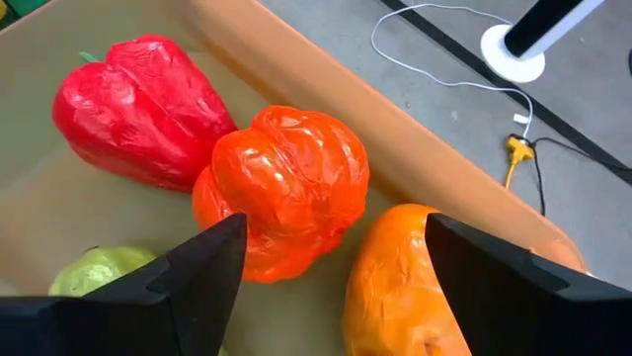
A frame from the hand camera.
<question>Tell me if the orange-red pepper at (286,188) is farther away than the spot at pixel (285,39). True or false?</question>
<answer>false</answer>
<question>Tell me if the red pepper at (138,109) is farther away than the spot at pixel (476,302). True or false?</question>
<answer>true</answer>
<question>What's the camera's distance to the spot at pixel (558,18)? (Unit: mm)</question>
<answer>1152 mm</answer>
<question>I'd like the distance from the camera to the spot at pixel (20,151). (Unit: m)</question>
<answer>0.164 m</answer>
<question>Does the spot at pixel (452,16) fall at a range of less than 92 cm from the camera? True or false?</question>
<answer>false</answer>
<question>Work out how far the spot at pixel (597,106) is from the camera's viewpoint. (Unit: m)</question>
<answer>1.384 m</answer>
